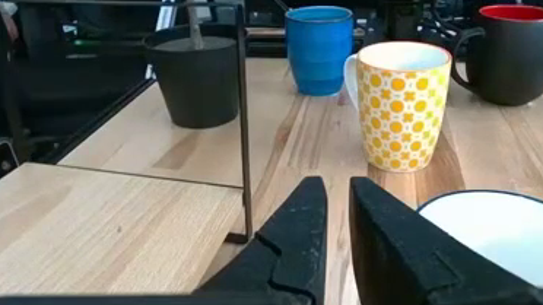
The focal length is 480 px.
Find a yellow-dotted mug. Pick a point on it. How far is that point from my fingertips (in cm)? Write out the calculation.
Where the fingertips would meet: at (343, 196), depth ≈ 10.9 cm
Yellow-dotted mug: at (396, 76), depth ≈ 39.9 cm
Forward = object depth − fingertip depth = 39.9 − 10.9 = 29.0 cm
Right of the fingertips ≈ 7.3 cm
Down from the fingertips ≈ -5.1 cm
Total distance = √(forward² + right² + down²) = √(29.0² + 7.3² + (-5.1)²) = 30.3 cm
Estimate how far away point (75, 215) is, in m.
0.33
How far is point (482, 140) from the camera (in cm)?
50.1
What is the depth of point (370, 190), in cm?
9.7
